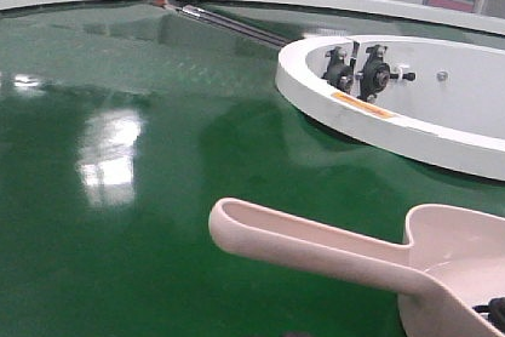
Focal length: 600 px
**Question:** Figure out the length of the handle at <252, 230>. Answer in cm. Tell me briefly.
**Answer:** The object referred to as the handle at <252, 230> is roughly 12.2 cm long.

